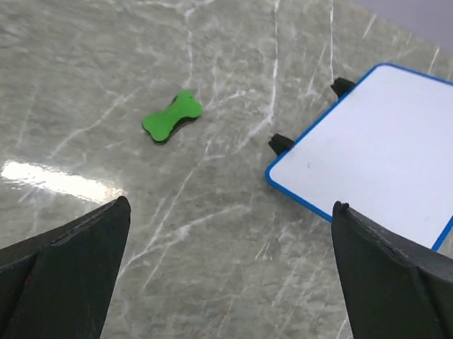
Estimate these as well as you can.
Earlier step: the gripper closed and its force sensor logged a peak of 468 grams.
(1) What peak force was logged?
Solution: 468 grams
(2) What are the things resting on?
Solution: They are on a shiny grey surface that looks like marble.
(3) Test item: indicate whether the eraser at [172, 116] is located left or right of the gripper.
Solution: Left.
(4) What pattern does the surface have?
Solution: Veined
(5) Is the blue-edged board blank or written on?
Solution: Blank
